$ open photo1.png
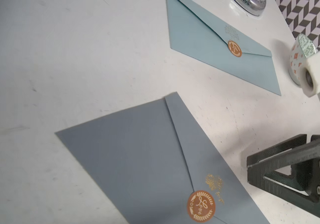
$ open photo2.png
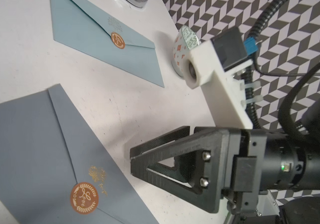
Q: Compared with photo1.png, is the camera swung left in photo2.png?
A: No.
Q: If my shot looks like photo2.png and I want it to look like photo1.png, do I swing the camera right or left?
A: Left.
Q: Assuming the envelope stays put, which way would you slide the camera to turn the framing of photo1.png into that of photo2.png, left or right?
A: Right.
